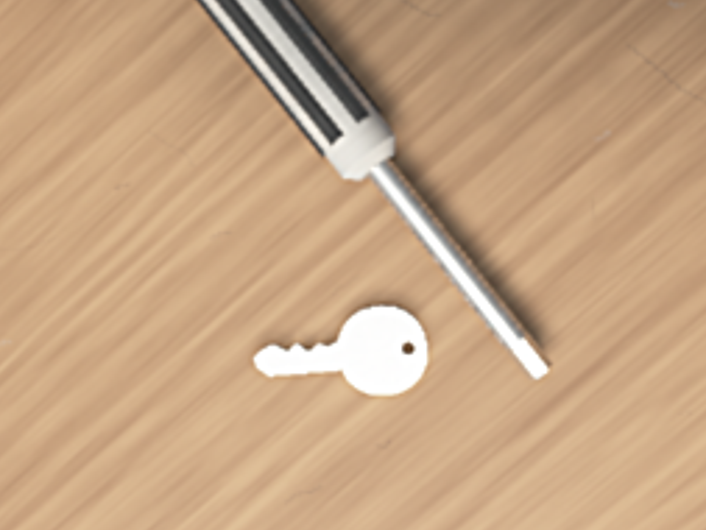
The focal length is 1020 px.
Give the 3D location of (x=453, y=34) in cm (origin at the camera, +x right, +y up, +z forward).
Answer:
(2.5, 5.7, 25.2)

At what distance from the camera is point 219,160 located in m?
0.261

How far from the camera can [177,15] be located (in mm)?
260

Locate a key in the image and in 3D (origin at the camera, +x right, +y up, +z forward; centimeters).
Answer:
[361,352], at (0.2, -2.2, 25.7)

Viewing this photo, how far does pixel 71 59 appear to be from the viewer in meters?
0.264

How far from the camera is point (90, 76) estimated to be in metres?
0.263

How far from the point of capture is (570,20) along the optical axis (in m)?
0.249

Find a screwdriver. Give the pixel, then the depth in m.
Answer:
(333, 112), 0.240 m

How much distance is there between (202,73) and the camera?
260 millimetres

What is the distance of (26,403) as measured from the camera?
27.1 cm

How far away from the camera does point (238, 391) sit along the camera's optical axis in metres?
0.265

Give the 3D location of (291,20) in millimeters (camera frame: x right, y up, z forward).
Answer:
(-14, 57, 241)
